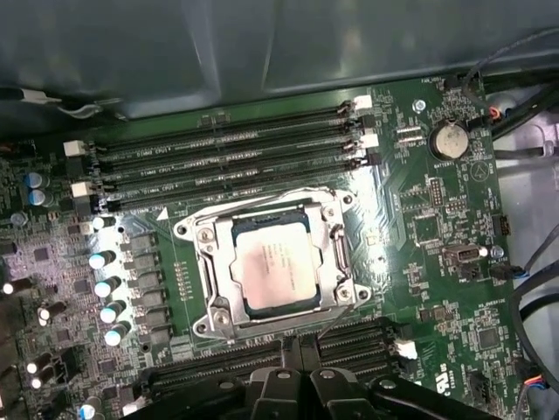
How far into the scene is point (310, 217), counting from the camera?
191 mm

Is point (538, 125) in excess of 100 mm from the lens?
Yes

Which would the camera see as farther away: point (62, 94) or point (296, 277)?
Point (296, 277)

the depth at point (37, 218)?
182 mm

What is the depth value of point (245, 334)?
194 mm

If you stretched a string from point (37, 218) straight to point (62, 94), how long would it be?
72 mm

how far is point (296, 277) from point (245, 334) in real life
43 mm

